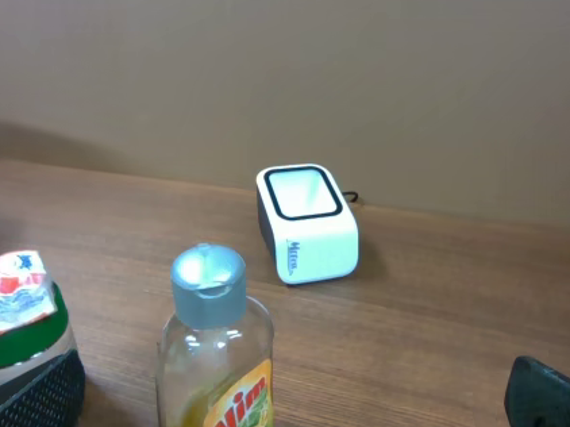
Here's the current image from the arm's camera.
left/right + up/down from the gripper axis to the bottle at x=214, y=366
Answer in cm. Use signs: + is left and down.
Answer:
[+3.5, +6.4]
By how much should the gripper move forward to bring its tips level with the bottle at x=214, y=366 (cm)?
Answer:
7.0
